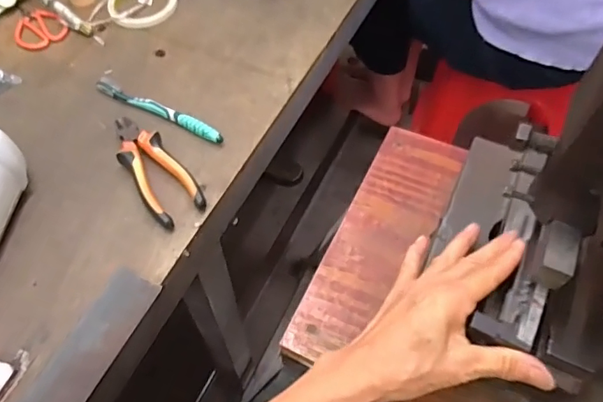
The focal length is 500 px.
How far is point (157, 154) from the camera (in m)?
0.525
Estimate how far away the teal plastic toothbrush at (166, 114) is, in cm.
58.8
